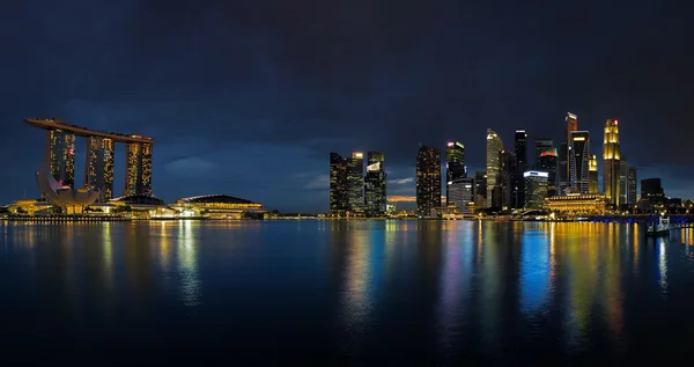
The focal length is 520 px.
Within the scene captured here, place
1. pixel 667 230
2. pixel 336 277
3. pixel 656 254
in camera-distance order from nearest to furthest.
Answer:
pixel 336 277
pixel 656 254
pixel 667 230

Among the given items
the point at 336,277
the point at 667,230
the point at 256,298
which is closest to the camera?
the point at 256,298

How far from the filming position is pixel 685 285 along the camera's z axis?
24891 mm

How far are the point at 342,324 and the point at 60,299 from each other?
39.3ft

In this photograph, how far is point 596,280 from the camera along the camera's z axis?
84.8 feet

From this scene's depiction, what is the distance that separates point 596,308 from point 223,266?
2071 centimetres

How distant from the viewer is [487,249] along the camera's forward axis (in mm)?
46125

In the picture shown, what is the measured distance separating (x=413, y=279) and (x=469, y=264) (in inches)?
329

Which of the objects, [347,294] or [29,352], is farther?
[347,294]

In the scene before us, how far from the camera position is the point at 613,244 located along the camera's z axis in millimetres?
54812

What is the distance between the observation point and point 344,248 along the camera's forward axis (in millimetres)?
46781

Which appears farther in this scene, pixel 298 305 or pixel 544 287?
pixel 544 287

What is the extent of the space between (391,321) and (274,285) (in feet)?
30.0

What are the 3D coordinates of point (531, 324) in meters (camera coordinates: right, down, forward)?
(5.68, 4.34, 16.03)

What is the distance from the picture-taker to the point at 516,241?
5950 cm

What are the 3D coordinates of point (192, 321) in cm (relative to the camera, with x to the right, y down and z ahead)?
(-486, 433, 1641)

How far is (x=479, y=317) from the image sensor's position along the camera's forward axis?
55.8 ft

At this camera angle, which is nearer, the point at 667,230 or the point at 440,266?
the point at 440,266

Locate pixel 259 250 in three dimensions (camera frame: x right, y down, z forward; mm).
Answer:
(-7614, 5849, 45438)

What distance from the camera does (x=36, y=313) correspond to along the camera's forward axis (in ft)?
58.7

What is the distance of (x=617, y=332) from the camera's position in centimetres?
1519

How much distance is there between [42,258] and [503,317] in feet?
104

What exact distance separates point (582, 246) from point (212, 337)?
46261 millimetres
